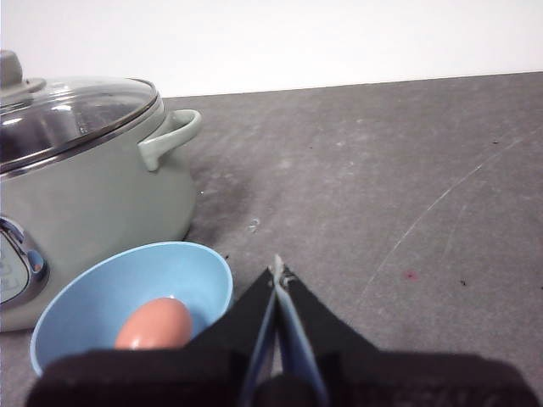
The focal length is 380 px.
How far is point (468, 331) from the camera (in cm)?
24.8
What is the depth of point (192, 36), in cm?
77.7
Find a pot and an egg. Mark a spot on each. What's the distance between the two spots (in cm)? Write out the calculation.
Pot: pixel (97, 181), depth ≈ 26.7 cm
Egg: pixel (161, 324), depth ≈ 24.6 cm
Offset across the image ≈ 10.6 cm
Depth offset = 26.7 − 24.6 = 2.1 cm
Distance = √(offset across the image² + depth offset²) = √(10.6² + 2.1²) = 10.8 cm
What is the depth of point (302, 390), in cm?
7.8
